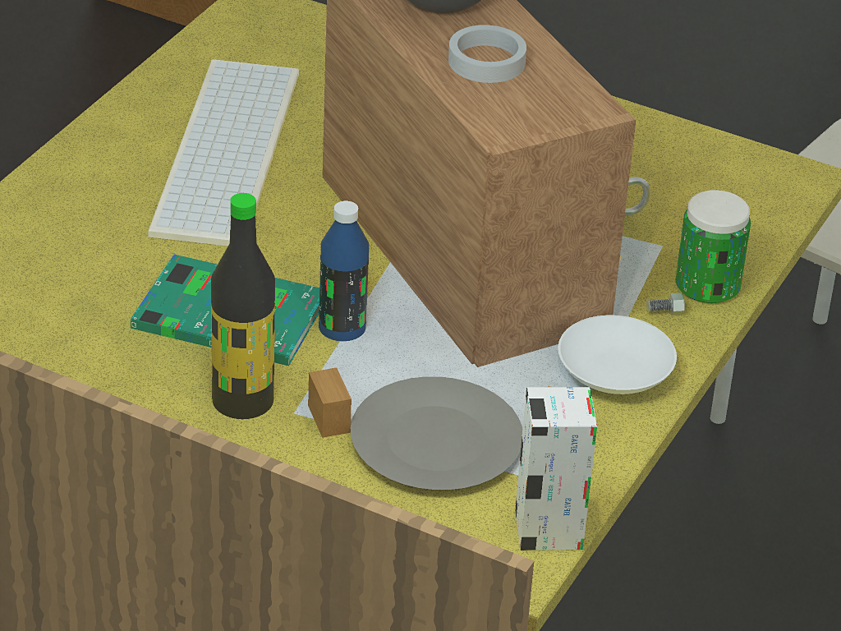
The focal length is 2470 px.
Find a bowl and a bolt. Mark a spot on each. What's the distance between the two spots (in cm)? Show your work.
Bowl: at (617, 354), depth ≈ 314.8 cm
Bolt: at (668, 304), depth ≈ 321.4 cm
Offset in the image plane ≈ 9.6 cm
Depth offset = 321.4 − 314.8 = 6.6 cm
Total distance = √(offset in the image plane² + depth offset²) = √(9.6² + 6.6²) = 11.6 cm
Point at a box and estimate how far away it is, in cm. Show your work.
Location: (555, 467)
Opposite edges: (519, 465), (592, 472)
Size in pixels = √((592 − 519)² + (472 − 465)²) = 73 px
Actual size ≈ 8.6 cm
Distance from the camera = focal length × actual size / size in pixels = 2470 × 8.6 / 73 = 291.0 cm
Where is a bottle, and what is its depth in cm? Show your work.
Location: (343, 276)
Opposite edges: (320, 270), (367, 271)
Size in pixels = √((367 − 320)² + (271 − 270)²) = 47 px
Actual size ≈ 5.9 cm
Distance from the camera = focal length × actual size / size in pixels = 2470 × 5.9 / 47 = 310.1 cm
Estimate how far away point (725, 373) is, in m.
4.428
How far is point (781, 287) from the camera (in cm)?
483.3
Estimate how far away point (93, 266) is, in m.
3.250
